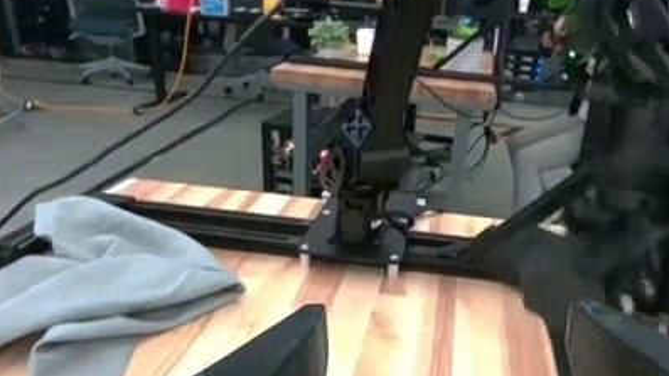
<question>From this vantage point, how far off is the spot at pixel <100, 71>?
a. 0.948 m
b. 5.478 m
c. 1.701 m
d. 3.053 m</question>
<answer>b</answer>
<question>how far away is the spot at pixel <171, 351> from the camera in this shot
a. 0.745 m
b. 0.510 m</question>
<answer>b</answer>
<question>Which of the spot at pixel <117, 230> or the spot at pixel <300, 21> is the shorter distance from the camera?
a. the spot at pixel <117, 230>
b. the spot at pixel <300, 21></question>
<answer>a</answer>
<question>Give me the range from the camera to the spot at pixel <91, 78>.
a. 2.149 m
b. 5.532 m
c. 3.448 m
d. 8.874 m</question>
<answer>b</answer>
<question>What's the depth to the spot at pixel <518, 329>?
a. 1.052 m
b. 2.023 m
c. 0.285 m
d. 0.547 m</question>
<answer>d</answer>
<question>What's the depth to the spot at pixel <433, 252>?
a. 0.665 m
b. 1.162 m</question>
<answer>a</answer>
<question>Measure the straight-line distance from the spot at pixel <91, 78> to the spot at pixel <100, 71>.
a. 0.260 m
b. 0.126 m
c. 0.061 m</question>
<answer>b</answer>
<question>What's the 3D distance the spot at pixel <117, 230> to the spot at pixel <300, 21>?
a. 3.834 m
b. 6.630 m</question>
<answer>a</answer>
